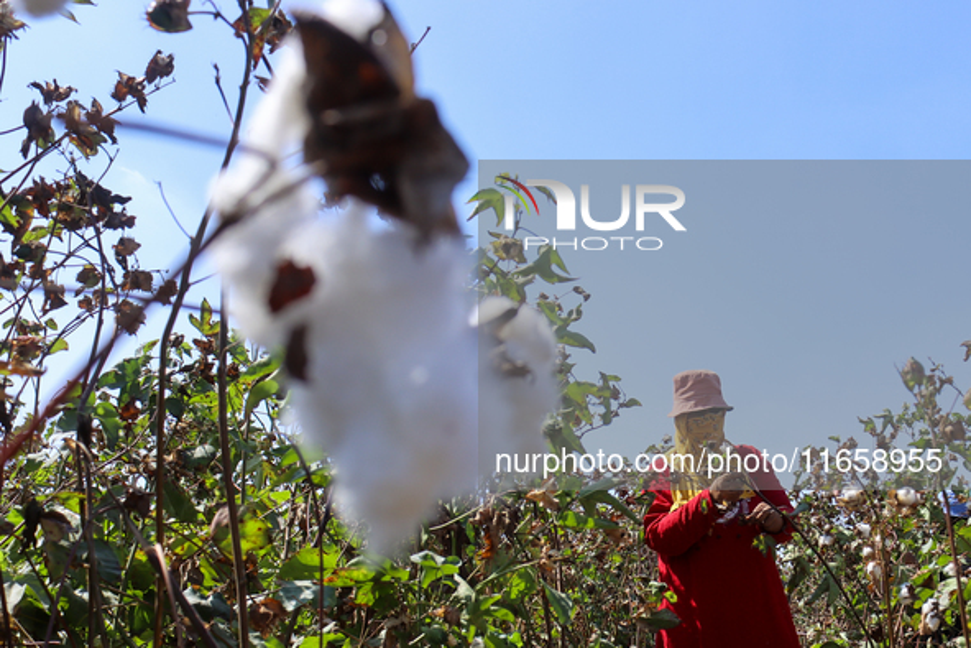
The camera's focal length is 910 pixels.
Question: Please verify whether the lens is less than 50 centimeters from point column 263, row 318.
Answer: Nope

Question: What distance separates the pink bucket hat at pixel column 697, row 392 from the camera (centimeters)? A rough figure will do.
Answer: Its depth is about 390 centimeters.

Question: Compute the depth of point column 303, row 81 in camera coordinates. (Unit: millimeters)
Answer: About 697 millimeters from the camera.

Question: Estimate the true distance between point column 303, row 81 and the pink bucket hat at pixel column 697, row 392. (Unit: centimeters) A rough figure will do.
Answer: Around 340 centimeters.

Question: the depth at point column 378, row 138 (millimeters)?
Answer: Depth: 665 millimeters.

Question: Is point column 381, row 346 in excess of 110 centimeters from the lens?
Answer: Nope

